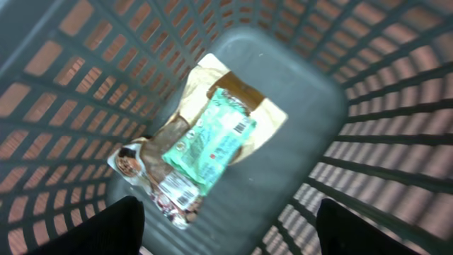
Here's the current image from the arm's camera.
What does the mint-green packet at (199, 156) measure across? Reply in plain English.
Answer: The mint-green packet at (199, 156) is roughly 2.6 inches across.
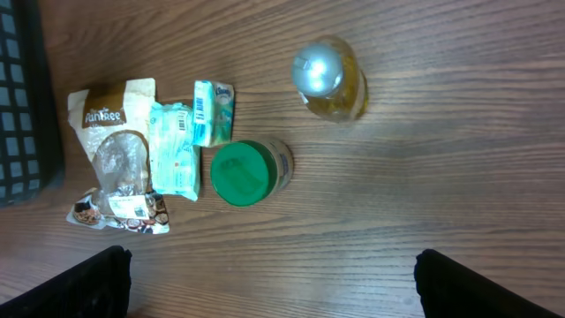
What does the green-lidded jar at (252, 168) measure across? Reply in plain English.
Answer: The green-lidded jar at (252, 168) is roughly 2.4 inches across.
